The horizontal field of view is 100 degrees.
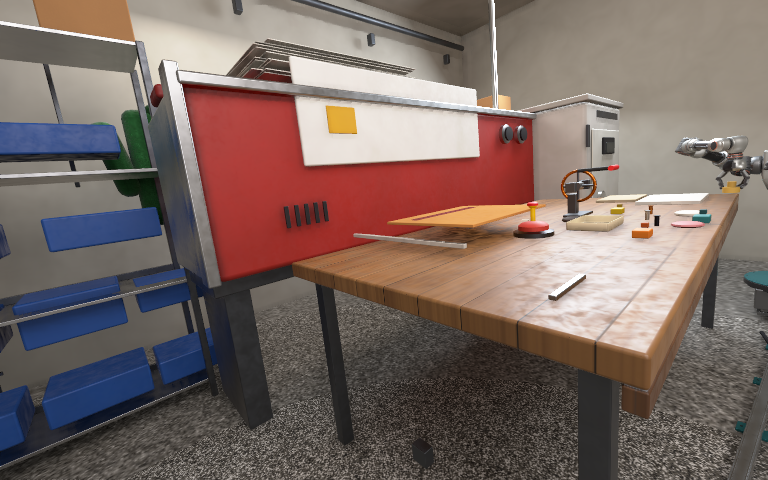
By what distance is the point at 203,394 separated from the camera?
6.438 feet

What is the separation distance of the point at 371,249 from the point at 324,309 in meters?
0.330

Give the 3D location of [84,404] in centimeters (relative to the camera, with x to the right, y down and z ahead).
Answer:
(-149.5, 82.1, 162.2)

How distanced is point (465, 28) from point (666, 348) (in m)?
5.438

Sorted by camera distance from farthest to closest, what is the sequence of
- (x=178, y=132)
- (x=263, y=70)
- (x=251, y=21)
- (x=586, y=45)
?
(x=586, y=45) → (x=251, y=21) → (x=263, y=70) → (x=178, y=132)

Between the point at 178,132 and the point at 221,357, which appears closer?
the point at 178,132

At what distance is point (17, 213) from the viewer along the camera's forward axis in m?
2.158

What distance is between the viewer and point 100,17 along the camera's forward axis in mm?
1581

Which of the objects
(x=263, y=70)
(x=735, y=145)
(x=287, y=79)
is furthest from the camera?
(x=735, y=145)

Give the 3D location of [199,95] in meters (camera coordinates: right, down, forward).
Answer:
(-0.700, -0.548, 1.233)

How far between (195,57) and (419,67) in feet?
9.401

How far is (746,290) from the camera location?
257.4 centimetres

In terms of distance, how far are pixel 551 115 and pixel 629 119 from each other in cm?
162.3

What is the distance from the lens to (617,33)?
3651mm

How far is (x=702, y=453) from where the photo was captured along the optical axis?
4.055 ft

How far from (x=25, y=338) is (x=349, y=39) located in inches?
149.10

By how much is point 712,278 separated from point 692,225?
4.149 ft

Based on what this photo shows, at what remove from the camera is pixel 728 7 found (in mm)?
3019

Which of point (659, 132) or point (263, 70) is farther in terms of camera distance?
point (659, 132)

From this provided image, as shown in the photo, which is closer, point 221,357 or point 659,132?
point 221,357

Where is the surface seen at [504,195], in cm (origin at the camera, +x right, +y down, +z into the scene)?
(101.5, -37.5, 273.8)

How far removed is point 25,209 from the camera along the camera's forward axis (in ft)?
7.154

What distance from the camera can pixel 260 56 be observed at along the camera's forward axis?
158.2 cm
